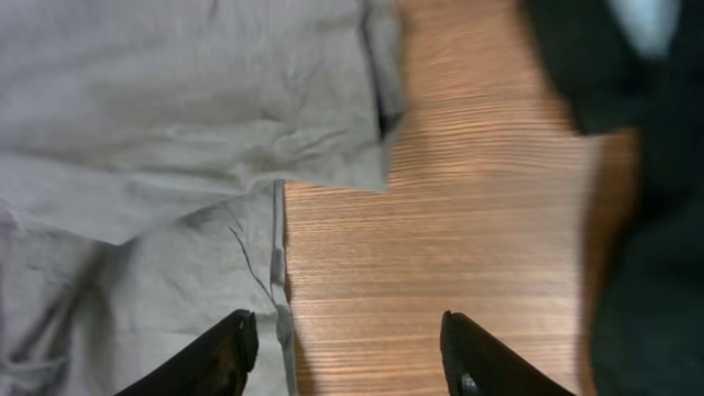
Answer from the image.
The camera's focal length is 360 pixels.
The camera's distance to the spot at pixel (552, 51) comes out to 221 mm.
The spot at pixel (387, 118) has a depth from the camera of 243 mm.
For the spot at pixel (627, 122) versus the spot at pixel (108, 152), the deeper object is the spot at pixel (108, 152).
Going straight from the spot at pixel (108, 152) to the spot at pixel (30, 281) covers 140 mm.
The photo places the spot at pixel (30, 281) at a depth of 299 mm.
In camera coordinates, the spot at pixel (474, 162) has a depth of 243 mm.
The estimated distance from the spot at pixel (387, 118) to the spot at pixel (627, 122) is 148 mm.
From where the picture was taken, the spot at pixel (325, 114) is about 247 mm away.
